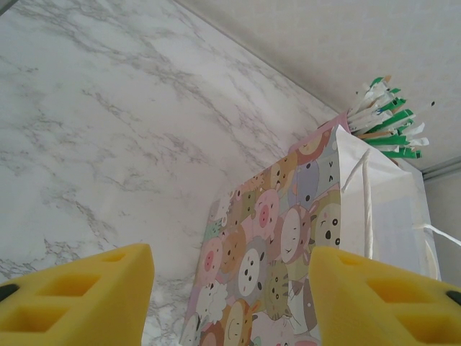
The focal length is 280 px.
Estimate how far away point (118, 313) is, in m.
0.07
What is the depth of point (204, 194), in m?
0.48
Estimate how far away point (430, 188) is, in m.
0.95
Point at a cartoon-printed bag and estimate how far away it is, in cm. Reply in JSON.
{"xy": [288, 238], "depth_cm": 26.5}
